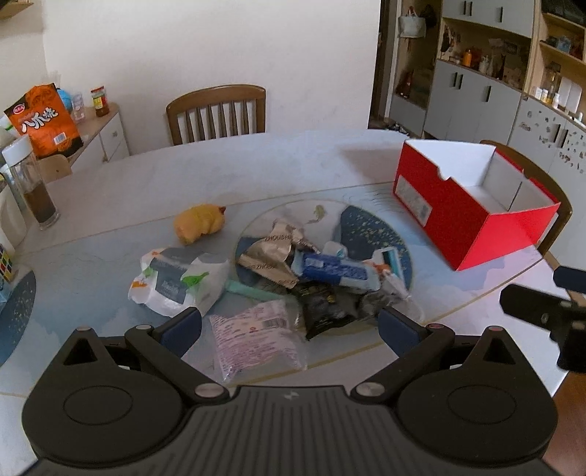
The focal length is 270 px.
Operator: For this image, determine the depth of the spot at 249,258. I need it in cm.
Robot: 34.4 centimeters.
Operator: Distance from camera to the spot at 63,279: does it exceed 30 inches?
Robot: No.
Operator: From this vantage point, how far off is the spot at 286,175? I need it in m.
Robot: 0.521 meters.
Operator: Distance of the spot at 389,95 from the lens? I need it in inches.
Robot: 107.4 inches.
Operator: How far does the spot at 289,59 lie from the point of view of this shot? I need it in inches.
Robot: 42.3 inches.
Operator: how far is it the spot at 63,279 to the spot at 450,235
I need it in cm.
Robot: 59.3 centimeters.
